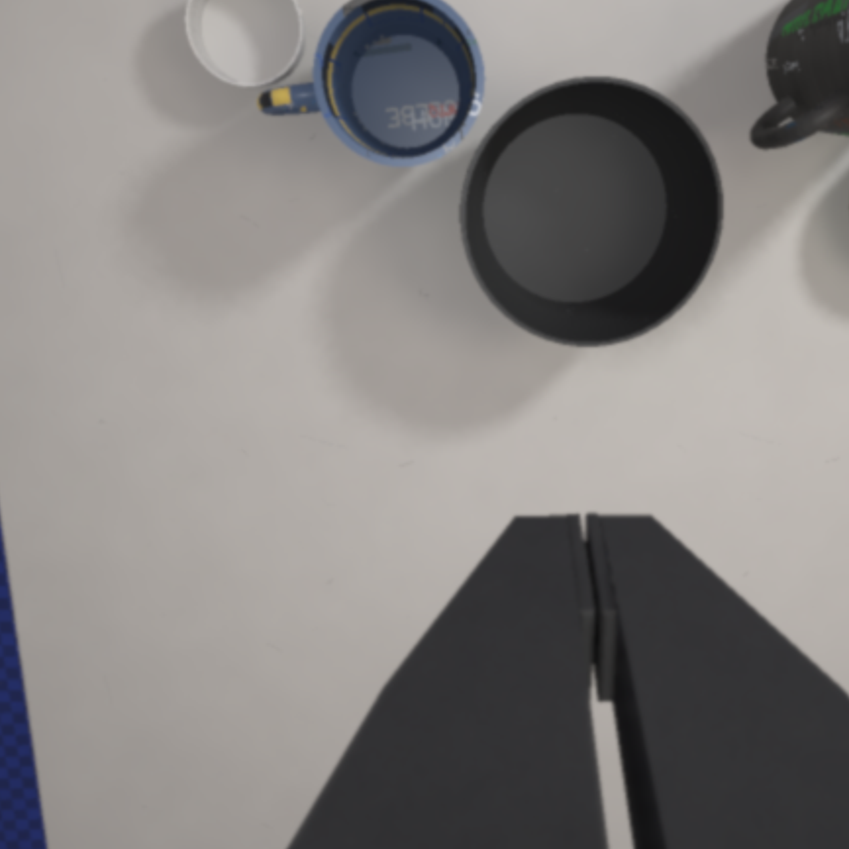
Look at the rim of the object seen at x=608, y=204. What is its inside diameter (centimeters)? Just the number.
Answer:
12.6
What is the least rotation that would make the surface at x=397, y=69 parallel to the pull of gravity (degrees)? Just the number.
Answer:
90
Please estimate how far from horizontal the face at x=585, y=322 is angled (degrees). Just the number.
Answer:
76
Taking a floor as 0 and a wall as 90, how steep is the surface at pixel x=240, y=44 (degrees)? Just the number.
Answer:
0
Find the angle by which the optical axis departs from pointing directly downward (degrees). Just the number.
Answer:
17
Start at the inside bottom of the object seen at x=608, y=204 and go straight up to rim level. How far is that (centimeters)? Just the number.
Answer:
5.6
